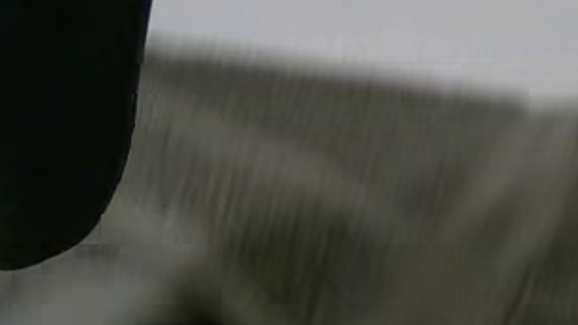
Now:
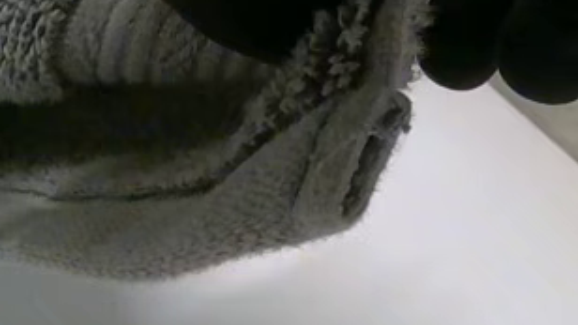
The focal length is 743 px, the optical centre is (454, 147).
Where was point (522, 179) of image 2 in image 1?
out of view
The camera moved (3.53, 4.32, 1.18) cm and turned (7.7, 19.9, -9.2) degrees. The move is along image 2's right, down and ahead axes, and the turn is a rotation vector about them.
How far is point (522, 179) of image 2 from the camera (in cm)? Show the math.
Match in image 1: out of view, so can't triangulate
Depth by eye ≈ 56.9 cm
